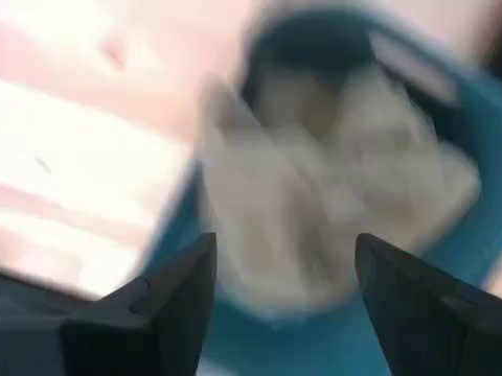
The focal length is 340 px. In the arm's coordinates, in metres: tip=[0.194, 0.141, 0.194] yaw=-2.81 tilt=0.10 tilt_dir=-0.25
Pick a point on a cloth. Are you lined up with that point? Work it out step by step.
Cloth: at (336, 172)
Going straight down, the gripper lands at: (291, 173)
Error right in the image ~ 0.026 m
Error up in the image ~ -0.001 m
Image right, in the arm's axes = (cos(yaw), sin(yaw)) = (cos(-2.81), sin(-2.81)) = (-0.946, -0.326)
Image up, in the arm's axes = (-sin(yaw), cos(yaw)) = (0.326, -0.946)
Move = error right * image right + error up * image up = 0.026 * (-0.946, -0.326) + (-0.001) * (0.326, -0.946) = (-0.025, -0.008) m
New position = tip + move = (0.194, 0.141) + (-0.025, -0.008) = (0.169, 0.133) m
Distance to move = sqrt((-0.025)**2 + (-0.008)**2) = 0.026 m
Lined up (within 0.02 m)? 0.026 >= 0.02, so no
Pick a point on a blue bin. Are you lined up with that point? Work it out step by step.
Blue bin: at (326, 345)
Going straight down, the gripper lands at: (291, 173)
Error right in the image ~ 0.034 m
Error up in the image ~ -0.158 m
Image right, in the arm's axes = (cos(yaw), sin(yaw)) = (cos(-2.81), sin(-2.81)) = (-0.946, -0.326)
Image up, in the arm's axes = (-sin(yaw), cos(yaw)) = (0.326, -0.946)
Move = error right * image right + error up * image up = 0.034 * (-0.946, -0.326) + (-0.158) * (0.326, -0.946) = (-0.084, 0.138) m
New position = tip + move = (0.194, 0.141) + (-0.084, 0.138) = (0.110, 0.279) m
Distance to move = sqrt((-0.084)**2 + 0.138**2) = 0.162 m
Lined up (within 0.02 m)? 0.162 >= 0.02, so no
